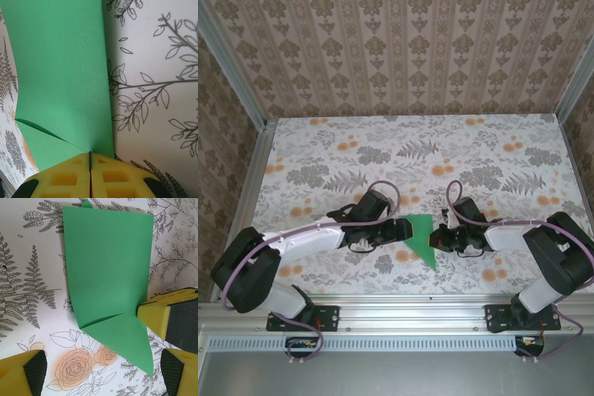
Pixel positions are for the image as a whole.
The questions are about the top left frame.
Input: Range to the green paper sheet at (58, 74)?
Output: I'd estimate 92 millimetres.
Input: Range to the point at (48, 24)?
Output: I'd estimate 87 millimetres.
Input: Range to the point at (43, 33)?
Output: I'd estimate 92 millimetres.
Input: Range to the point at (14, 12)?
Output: I'd estimate 108 millimetres.
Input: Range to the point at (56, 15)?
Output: I'd estimate 80 millimetres.
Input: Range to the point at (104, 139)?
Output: I'd estimate 82 millimetres.
